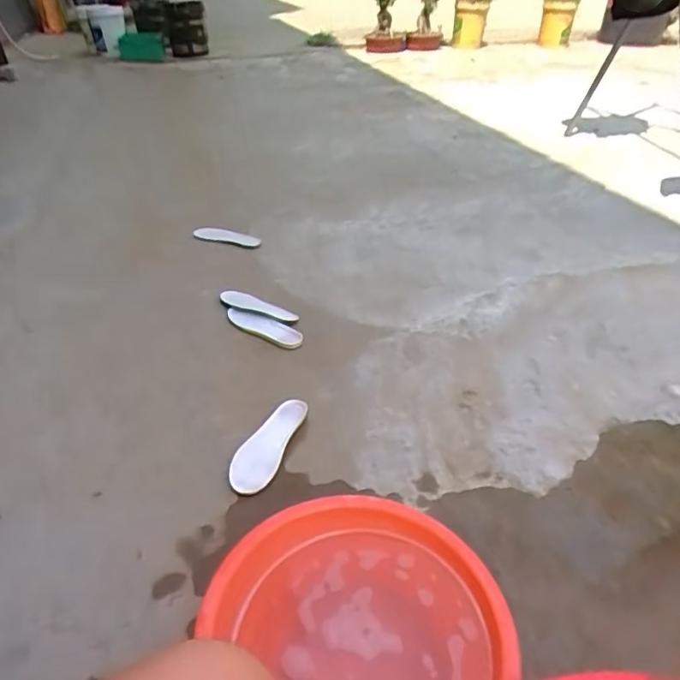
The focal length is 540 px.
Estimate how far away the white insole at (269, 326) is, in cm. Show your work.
Endpoints: (226, 311), (302, 344)
Actual span ≈ 19.7 cm
Span in pixels = sqrt((302 - 226)^2 + (344 - 311)^2) = 83 px
Depth = focal length * actual span / span in pixels = 540 * 19.7 / 83 = 128.2 cm
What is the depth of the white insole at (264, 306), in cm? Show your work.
Endpoints: (219, 295), (298, 317)
Actual span ≈ 20.5 cm
Span in pixels = sqrt((298 - 219)^2 + (317 - 295)^2) = 82 px
Depth = focal length * actual span / span in pixels = 540 * 20.5 / 82 = 135.0 cm
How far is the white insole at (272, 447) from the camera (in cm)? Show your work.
Endpoints: (291, 399), (240, 494)
Actual span ≈ 19.6 cm
Span in pixels = sqrt((291 - 240)^2 + (494 - 399)^2) = 108 px
Depth = focal length * actual span / span in pixels = 540 * 19.6 / 108 = 98.0 cm
